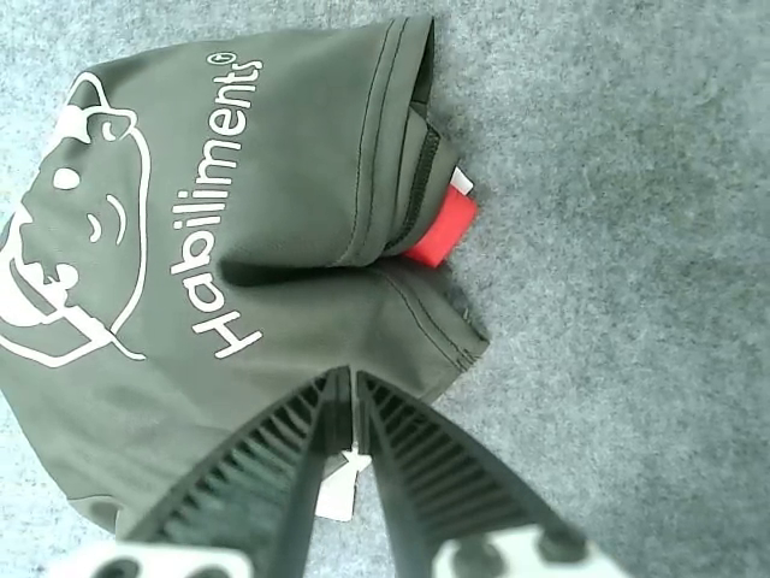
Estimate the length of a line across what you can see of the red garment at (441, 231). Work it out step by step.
Real size ≈ 4.6 cm
Edge pixels: (422, 263), (471, 183)
Size in the image = sqrt((471 - 422)^2 + (263 - 183)^2) = 94 px
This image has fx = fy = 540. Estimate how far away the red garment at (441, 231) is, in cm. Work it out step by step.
Depth = focal length * real size / size in the image = 540 * 4.6 / 94 = 26.4 cm
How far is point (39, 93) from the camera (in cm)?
31.7
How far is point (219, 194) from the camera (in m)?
0.194
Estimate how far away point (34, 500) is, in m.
0.320
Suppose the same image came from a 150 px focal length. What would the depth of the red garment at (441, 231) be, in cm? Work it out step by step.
Depth = focal length * real size / size in the image = 150 * 4.6 / 94 = 7.3 cm
